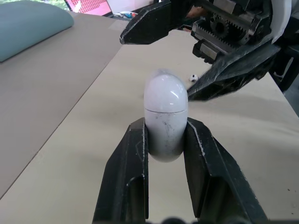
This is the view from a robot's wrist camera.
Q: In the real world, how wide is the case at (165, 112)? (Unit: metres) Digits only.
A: 0.019
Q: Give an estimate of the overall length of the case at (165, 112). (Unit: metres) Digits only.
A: 0.041
